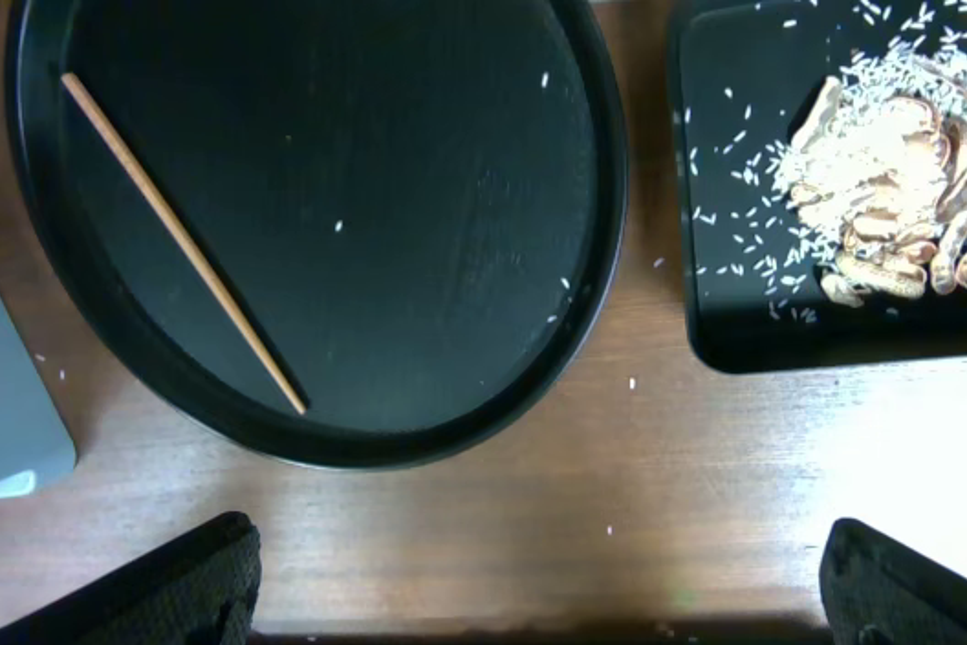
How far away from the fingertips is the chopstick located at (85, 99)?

Close to 41.1 centimeters.

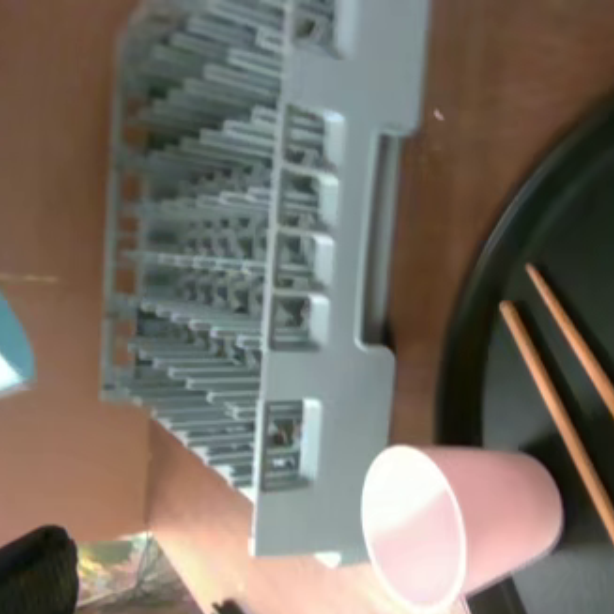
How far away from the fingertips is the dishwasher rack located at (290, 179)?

Close to 33.1 centimeters.

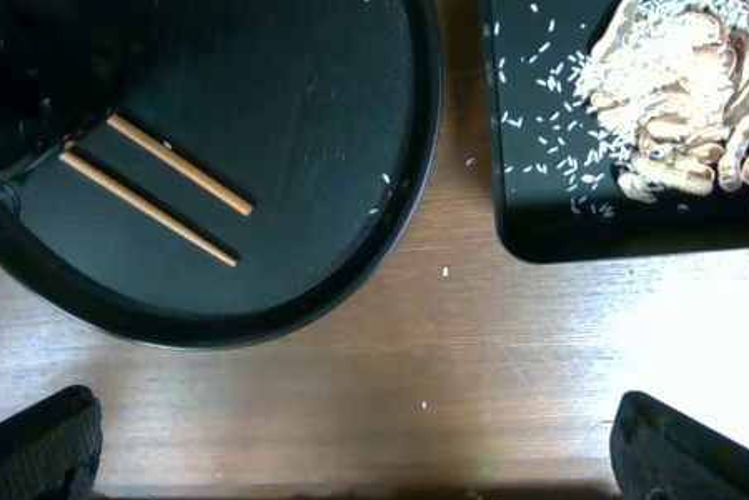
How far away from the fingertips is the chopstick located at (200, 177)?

Close to 29.5 centimeters.

